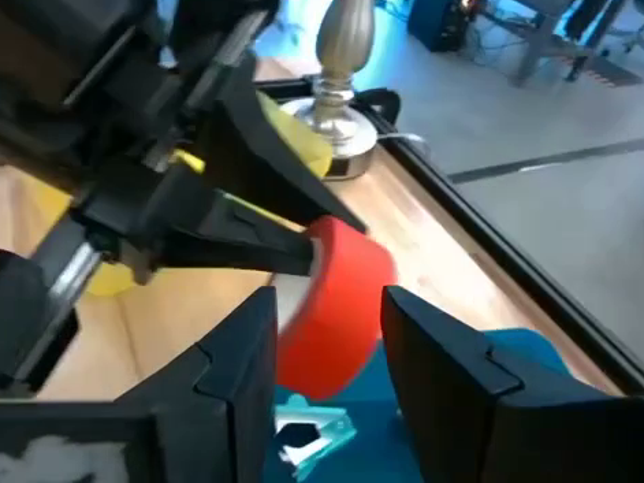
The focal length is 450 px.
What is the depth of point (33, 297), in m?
0.11
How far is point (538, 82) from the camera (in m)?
3.05
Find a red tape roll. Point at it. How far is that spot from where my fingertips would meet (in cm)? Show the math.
Where the fingertips would meet: at (339, 310), depth: about 10.9 cm
Red tape roll: at (331, 334), depth: about 13.9 cm
Forward = object depth - fingertip depth = 13.9 - 10.9 = 3.0 cm
Right of the fingertips: about 0.0 cm
Down from the fingertips: about 1.3 cm
Total distance = sqrt(forward^2 + right^2 + down^2) = sqrt(3.0^2 + 0.0^2 + 1.3^2) = 3.3 cm
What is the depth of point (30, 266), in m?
0.11
